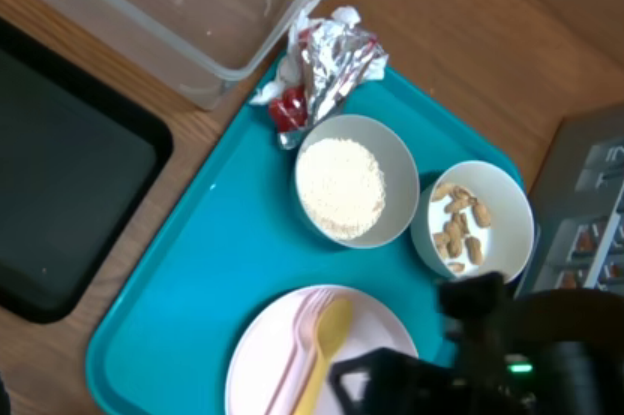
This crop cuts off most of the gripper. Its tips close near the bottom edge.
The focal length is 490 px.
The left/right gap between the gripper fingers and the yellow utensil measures 8.4 centimetres to the right.
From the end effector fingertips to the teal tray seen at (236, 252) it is 34.2 centimetres.
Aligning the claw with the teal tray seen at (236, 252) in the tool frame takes 0.3 centimetres to the left and 14.2 centimetres down.
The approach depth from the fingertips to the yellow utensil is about 28.3 centimetres.
